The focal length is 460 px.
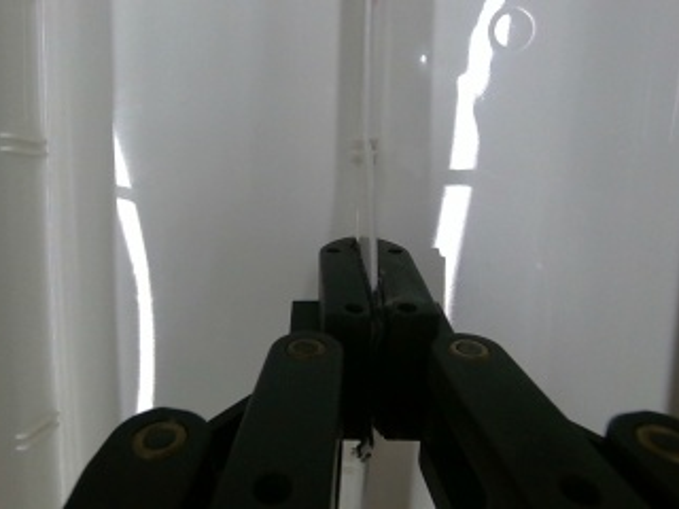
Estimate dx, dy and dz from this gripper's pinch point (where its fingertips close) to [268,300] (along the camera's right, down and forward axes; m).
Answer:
(-0.031, 0.009, 0.057)

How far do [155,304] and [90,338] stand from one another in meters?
0.032

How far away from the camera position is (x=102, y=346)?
7.07 inches

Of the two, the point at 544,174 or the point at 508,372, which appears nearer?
the point at 508,372

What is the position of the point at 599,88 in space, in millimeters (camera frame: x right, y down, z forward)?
(80, -51, 144)

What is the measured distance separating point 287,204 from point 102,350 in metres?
0.096

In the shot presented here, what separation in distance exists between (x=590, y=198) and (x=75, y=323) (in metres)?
0.193

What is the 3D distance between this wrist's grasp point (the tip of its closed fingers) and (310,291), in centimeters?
5.7

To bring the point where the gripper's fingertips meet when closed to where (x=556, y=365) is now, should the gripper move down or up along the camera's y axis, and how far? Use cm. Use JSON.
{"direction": "down", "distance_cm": 3.2}

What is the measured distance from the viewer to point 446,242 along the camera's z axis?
16.2cm

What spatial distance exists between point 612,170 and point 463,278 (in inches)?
2.25

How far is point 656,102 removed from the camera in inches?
5.60

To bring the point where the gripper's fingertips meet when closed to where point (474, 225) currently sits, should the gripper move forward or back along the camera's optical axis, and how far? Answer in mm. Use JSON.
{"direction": "forward", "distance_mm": 45}

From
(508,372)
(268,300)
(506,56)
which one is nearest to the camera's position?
(508,372)

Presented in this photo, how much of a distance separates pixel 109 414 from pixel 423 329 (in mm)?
156

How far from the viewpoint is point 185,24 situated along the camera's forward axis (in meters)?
0.162

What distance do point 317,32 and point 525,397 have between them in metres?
0.134

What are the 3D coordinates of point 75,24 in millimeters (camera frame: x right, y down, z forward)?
(-98, -85, 165)

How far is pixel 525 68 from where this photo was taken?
0.146m

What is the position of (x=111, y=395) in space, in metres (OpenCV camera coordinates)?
(-0.092, 0.057, 0.182)

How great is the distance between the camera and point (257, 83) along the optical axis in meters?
0.161

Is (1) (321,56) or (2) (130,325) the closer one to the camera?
(1) (321,56)

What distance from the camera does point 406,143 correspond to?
0.158 metres

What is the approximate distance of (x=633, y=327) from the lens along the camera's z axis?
0.518 ft

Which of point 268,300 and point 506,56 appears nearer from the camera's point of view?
point 506,56

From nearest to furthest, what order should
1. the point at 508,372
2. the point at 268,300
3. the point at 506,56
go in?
the point at 508,372 < the point at 506,56 < the point at 268,300

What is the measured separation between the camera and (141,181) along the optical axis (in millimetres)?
170
